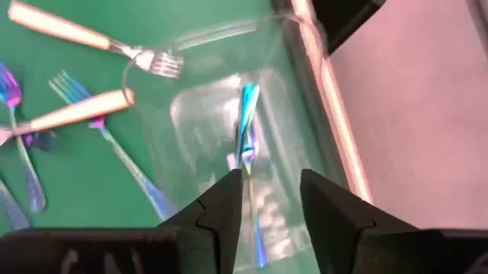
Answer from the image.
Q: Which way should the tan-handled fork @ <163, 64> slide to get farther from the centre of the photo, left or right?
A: Left.
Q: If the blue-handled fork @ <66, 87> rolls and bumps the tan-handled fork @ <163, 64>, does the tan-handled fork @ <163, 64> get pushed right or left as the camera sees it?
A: Right.
